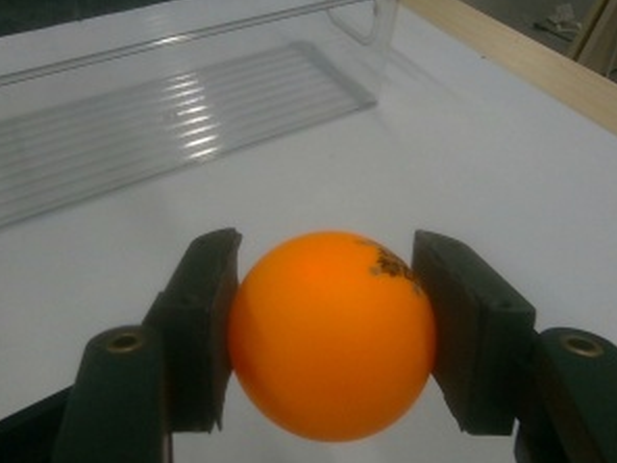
Say the depth of pixel (595, 326). I need it in centimetres. No need to be exact.
Answer: 20 cm
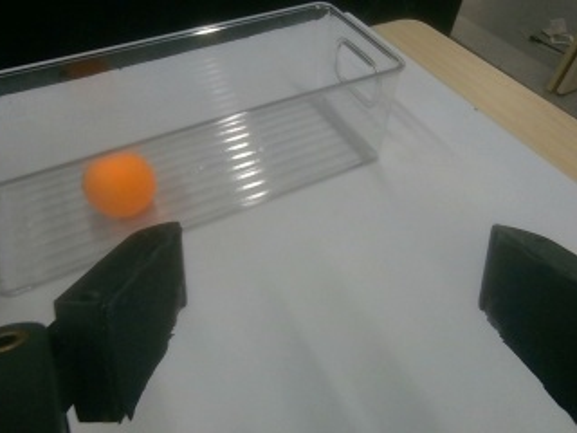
Say the depth of pixel (478, 267). I need it in centimetres. No need to be exact.
Answer: 23 cm
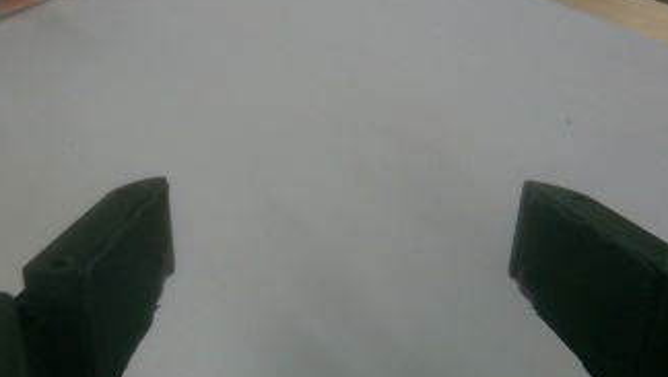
Say the depth of pixel (223, 178). I need it in centimetres. No need to be exact.
Answer: 23 cm
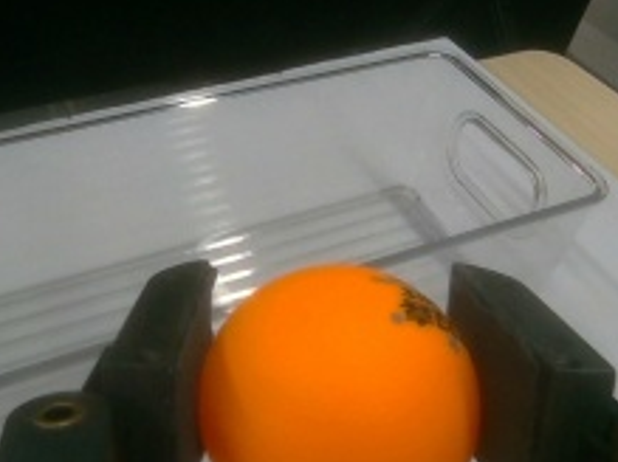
Say the depth of pixel (26, 173). I need it in centimetres. No need to be exact.
Answer: 21 cm
